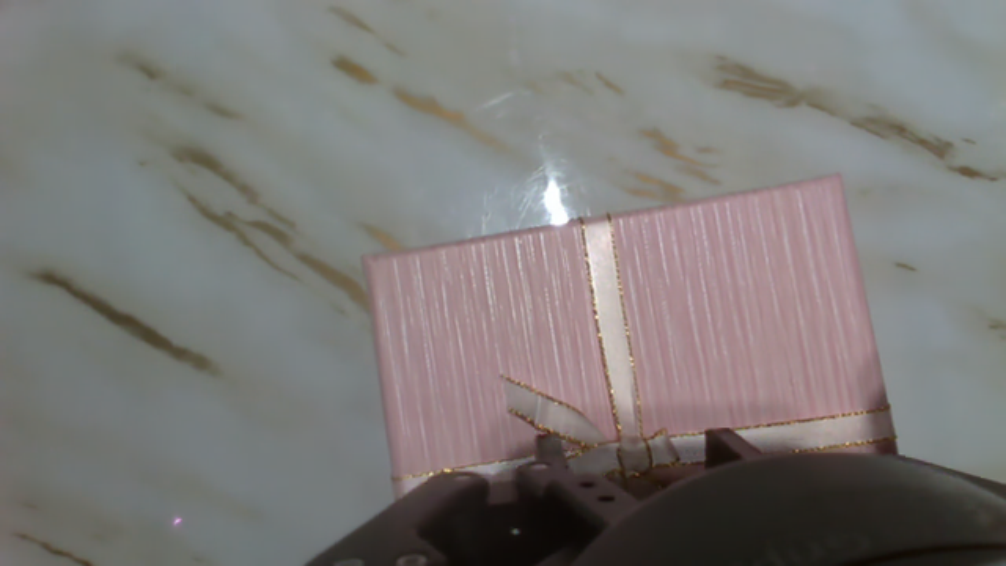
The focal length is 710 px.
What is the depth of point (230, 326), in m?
0.295
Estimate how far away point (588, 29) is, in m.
0.301
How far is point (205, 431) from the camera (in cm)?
29.2
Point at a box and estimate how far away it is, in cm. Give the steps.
Position in the image: (623, 330)
Edge pixels: (381, 378), (867, 313)
Apparent size = sqrt((867 - 381)**2 + (378 - 313)**2) = 490 px
Actual size ~ 14.7 cm
Depth = focal length * actual size / apparent size = 710 * 14.7 / 490 = 21.3 cm
